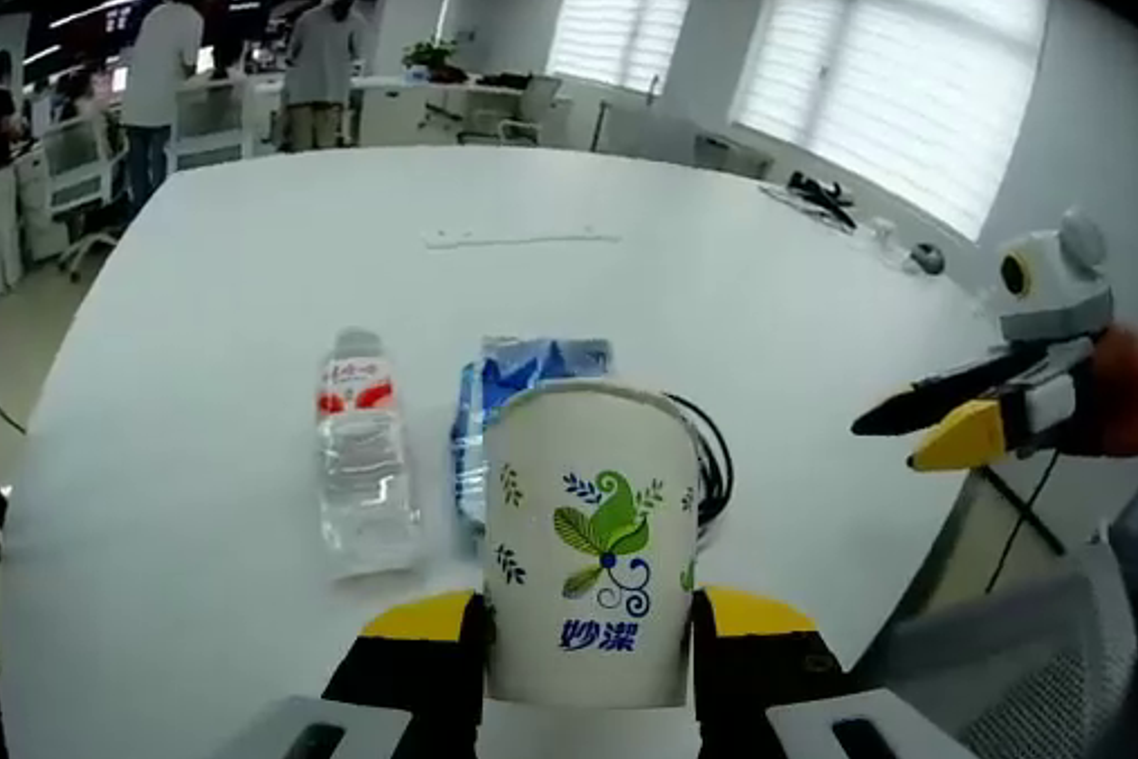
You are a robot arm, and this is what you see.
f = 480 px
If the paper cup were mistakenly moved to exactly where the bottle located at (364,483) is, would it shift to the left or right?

Left

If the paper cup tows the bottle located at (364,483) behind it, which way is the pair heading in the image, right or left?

Right

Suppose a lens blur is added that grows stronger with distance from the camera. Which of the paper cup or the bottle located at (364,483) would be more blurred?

The bottle

